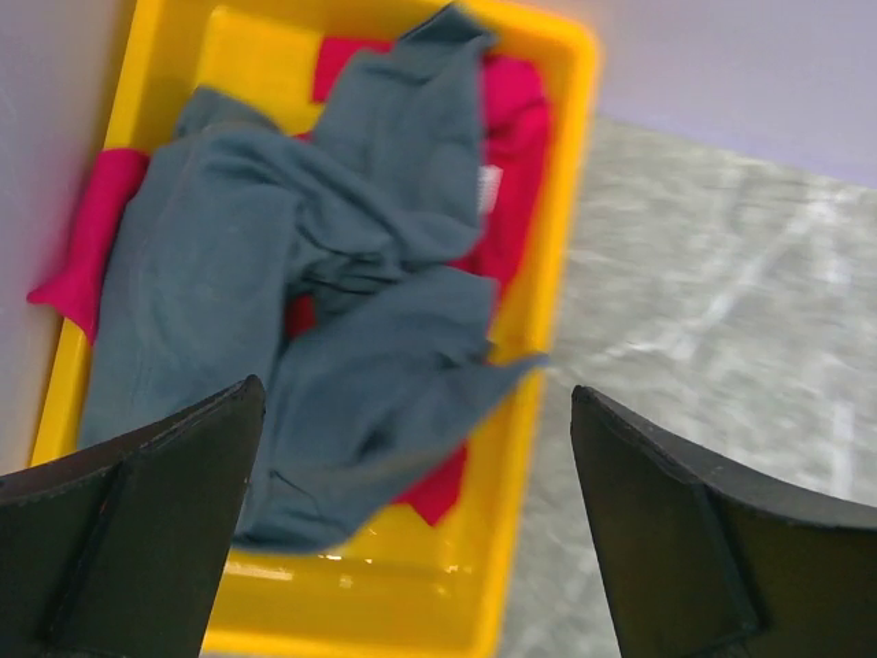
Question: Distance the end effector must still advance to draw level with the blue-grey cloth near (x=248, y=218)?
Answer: The gripper's remaining advance to be level with the blue-grey cloth near (x=248, y=218) is 107mm.

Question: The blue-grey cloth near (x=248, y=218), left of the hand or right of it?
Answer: From the hand's current position, the blue-grey cloth near (x=248, y=218) is to the left.

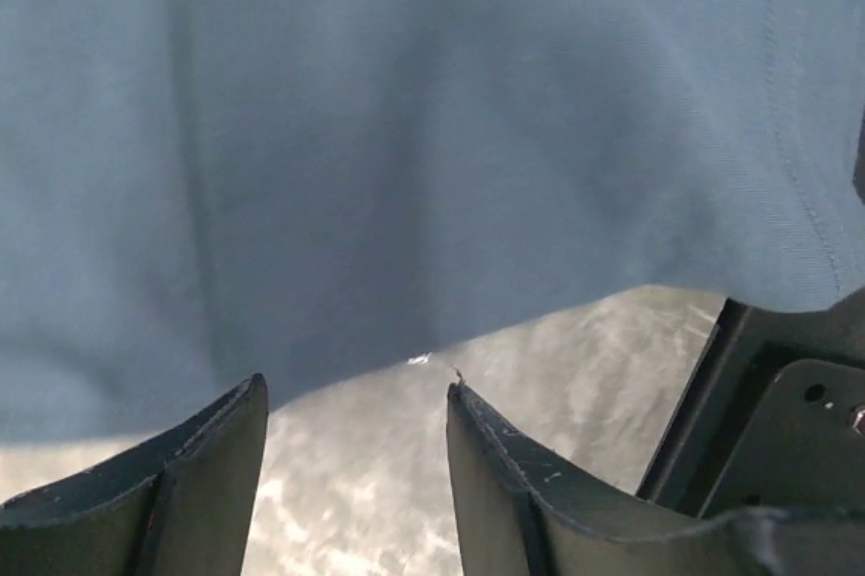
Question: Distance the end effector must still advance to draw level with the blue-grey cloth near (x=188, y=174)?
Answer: The gripper's remaining advance to be level with the blue-grey cloth near (x=188, y=174) is 40mm.

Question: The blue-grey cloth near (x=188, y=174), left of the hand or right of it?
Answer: From the hand's current position, the blue-grey cloth near (x=188, y=174) is to the left.

